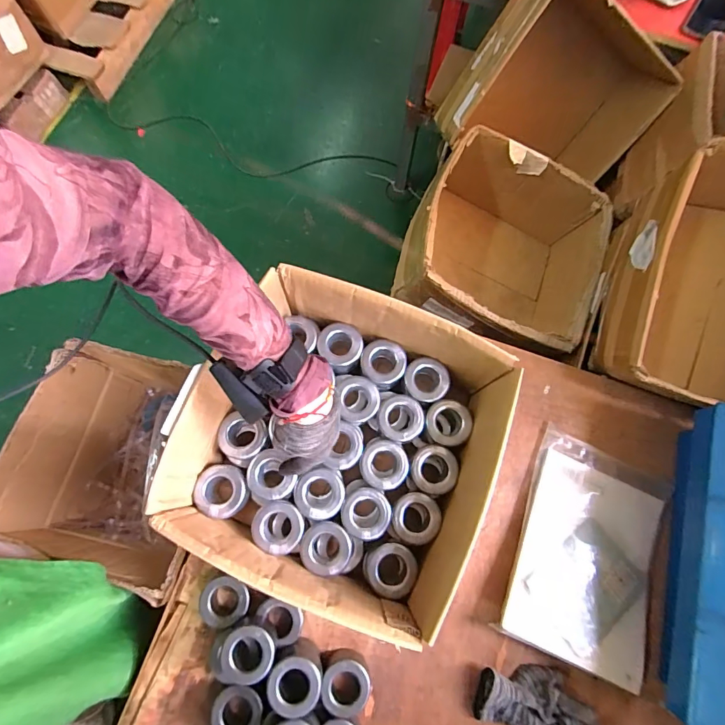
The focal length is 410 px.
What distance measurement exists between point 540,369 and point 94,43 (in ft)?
6.188

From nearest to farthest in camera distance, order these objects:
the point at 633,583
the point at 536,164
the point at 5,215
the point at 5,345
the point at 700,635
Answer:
the point at 5,215, the point at 700,635, the point at 633,583, the point at 536,164, the point at 5,345

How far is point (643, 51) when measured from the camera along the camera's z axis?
782 millimetres

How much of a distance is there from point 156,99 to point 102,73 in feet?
0.601

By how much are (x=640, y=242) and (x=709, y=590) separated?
0.453 meters

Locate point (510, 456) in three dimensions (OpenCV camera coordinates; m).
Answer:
(0.222, 0.142, 0.621)

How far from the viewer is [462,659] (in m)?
0.545

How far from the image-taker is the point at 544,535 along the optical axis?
565 millimetres

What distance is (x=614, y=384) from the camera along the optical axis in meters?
0.646

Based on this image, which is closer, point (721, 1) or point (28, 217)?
point (28, 217)

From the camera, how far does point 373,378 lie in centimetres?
55.4

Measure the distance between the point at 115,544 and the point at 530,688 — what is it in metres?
0.659

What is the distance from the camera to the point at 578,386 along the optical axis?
0.645 metres

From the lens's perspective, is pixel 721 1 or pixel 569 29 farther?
pixel 721 1

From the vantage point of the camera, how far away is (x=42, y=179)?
0.227 m

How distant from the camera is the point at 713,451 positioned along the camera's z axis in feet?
1.570

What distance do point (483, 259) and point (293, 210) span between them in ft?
2.913

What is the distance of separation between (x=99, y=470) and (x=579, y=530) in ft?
2.783

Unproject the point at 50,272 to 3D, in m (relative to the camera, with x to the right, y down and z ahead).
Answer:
(-0.182, -0.053, 0.242)

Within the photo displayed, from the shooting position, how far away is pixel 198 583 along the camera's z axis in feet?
1.821

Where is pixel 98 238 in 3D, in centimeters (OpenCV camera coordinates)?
(-16.4, -7.7, 25.7)

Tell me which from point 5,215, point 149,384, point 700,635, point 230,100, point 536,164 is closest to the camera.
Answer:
point 5,215

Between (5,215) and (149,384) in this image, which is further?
(149,384)
